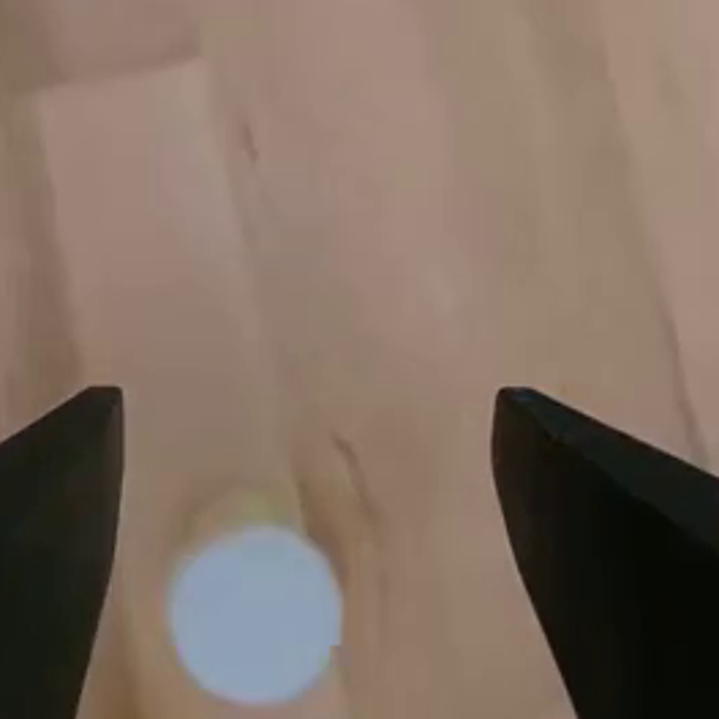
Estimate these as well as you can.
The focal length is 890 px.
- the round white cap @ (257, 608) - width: 0.026 metres.
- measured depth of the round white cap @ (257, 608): 0.134 metres.
